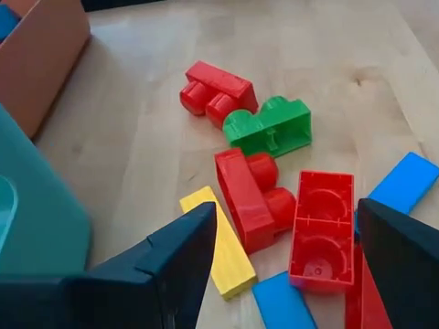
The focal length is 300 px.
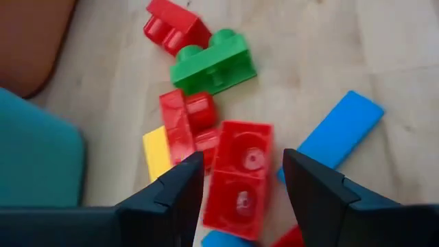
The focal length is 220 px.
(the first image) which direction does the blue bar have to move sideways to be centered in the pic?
Left.
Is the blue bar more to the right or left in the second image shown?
Right.
